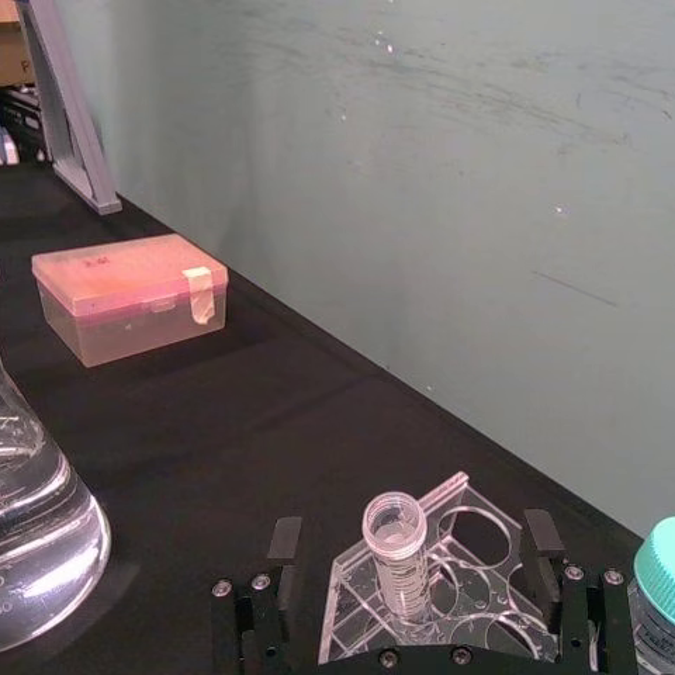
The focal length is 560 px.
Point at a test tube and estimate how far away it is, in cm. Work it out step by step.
Pixel: (395, 528)
Endpoints: (374, 558), (424, 556)
Size in the image = √((424 - 374)² + (558 - 556)²) = 50 px
Real size ≈ 1.5 cm
Distance = focal length × real size / size in the image = 560 × 1.5 / 50 = 16.8 cm
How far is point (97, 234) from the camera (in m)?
0.576
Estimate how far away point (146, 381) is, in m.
0.387
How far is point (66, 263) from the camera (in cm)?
40.1
